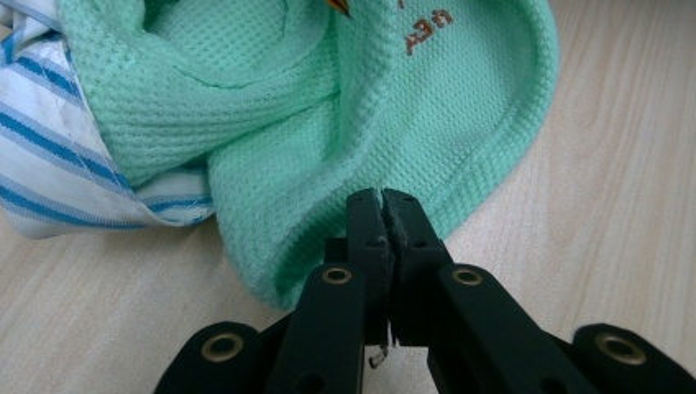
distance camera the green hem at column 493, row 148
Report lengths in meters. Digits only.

0.129

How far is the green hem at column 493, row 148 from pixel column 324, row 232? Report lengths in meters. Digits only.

0.077

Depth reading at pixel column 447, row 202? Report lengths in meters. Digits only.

0.121

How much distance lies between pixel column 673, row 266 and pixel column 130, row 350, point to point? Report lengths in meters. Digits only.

0.185

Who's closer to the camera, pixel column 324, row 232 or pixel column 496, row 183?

pixel column 324, row 232

